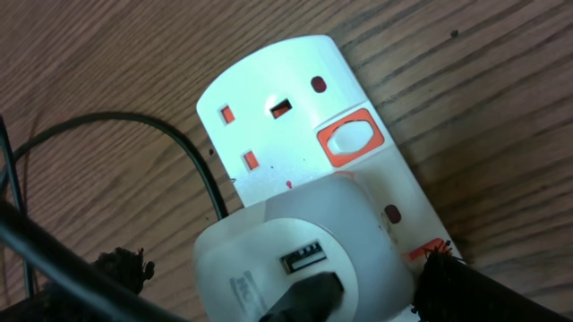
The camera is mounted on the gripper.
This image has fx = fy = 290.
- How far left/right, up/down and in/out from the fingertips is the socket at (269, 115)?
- 0.006 m to the left, 0.038 m up, 0.043 m forward
